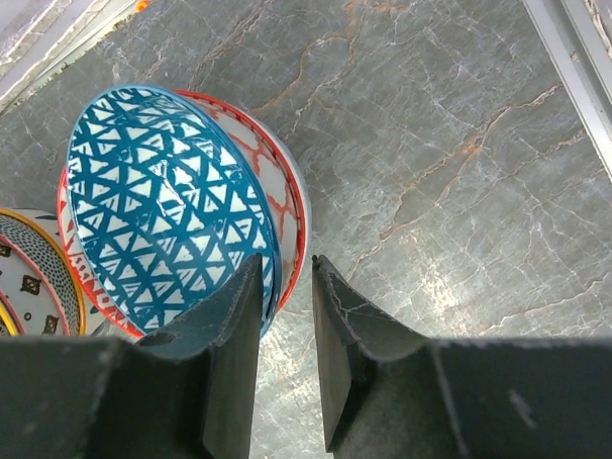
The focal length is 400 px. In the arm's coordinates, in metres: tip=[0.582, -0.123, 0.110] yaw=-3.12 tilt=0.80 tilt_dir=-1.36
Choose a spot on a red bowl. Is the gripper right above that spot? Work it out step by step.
Red bowl: at (287, 197)
Where the gripper would land: (293, 261)
Offset right in the picture ≈ -0.002 m
Offset up in the picture ≈ 0.026 m
Picture right, in the arm's axes = (cos(yaw), sin(yaw)) = (cos(-3.12), sin(-3.12)) = (-1.000, -0.022)
Picture up, in the arm's axes = (-sin(yaw), cos(yaw)) = (0.022, -1.000)
Move = offset right × picture right + offset up × picture up = -0.002 × (-1.000, -0.022) + 0.026 × (0.022, -1.000) = (0.003, -0.026) m
Target = tip + move = (0.582, -0.123) + (0.003, -0.026) = (0.585, -0.149) m
Distance to move = √(0.003² + (-0.026)²) = 0.026 m
Lined up (within 0.02 m)? 0.026 ≥ 0.02, so no
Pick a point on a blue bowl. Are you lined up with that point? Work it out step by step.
Blue bowl: at (166, 202)
Where the gripper would land: (293, 261)
Offset right in the picture ≈ -0.070 m
Offset up in the picture ≈ 0.023 m
Picture right, in the arm's axes = (cos(yaw), sin(yaw)) = (cos(-3.12), sin(-3.12)) = (-1.000, -0.022)
Picture up, in the arm's axes = (-sin(yaw), cos(yaw)) = (0.022, -1.000)
Move = offset right × picture right + offset up × picture up = -0.070 × (-1.000, -0.022) + 0.023 × (0.022, -1.000) = (0.071, -0.021) m
Target = tip + move = (0.582, -0.123) + (0.071, -0.021) = (0.653, -0.144) m
Distance to move = √(0.071² + (-0.021)²) = 0.074 m
Lined up (within 0.02 m)? 0.074 ≥ 0.02, so no
